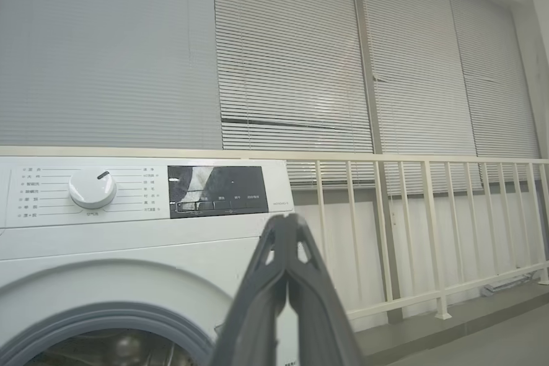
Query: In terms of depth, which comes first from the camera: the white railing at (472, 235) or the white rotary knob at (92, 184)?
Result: the white rotary knob
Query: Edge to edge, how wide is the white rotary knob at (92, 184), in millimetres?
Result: 58 millimetres
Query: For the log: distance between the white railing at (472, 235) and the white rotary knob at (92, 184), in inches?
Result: 67.9 inches
